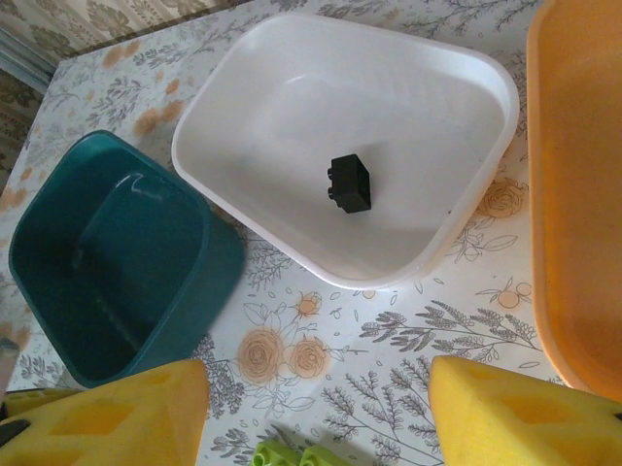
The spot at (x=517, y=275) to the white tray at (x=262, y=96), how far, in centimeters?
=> 26.8 cm
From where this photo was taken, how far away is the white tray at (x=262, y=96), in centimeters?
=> 36.3 cm
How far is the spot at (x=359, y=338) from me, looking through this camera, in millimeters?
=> 263 mm
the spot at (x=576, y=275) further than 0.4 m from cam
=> no
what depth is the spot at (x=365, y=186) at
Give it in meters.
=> 0.281 m
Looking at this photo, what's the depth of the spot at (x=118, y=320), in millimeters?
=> 361 mm
